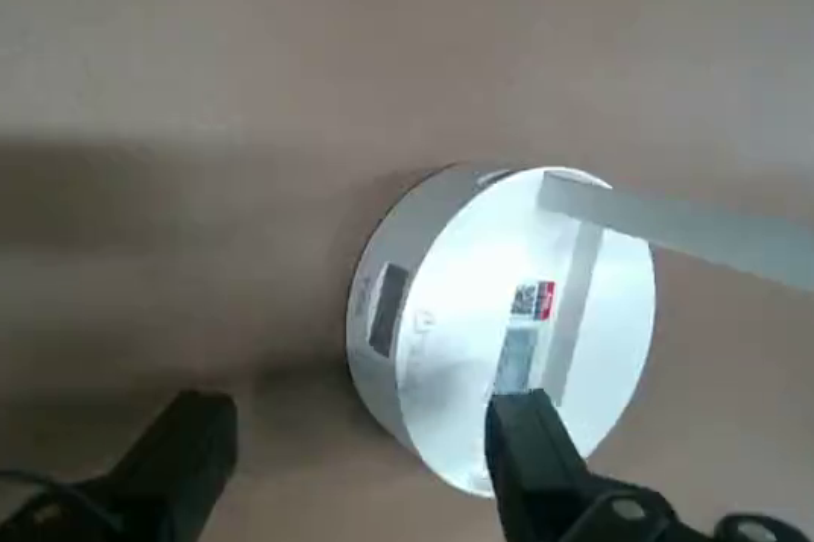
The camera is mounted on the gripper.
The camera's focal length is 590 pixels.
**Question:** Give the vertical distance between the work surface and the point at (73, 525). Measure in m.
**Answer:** Its height is 0.09 m.

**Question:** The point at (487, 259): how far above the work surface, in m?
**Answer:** Its height is 0.04 m.

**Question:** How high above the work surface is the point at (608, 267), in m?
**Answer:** It's 0.04 m up.

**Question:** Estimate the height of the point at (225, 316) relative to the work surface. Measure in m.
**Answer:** It's 0.00 m up.

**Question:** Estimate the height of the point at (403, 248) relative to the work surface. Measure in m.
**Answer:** Its height is 0.02 m.

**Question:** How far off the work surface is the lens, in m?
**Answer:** The camera is at 0.18 m.

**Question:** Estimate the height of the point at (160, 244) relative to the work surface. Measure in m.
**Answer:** Its height is 0.00 m.

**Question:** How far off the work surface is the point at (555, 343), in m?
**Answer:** Its height is 0.03 m.

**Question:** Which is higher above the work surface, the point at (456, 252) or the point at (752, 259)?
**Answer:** The point at (752, 259) is higher.

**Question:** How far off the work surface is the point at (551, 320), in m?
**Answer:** It's 0.03 m up.

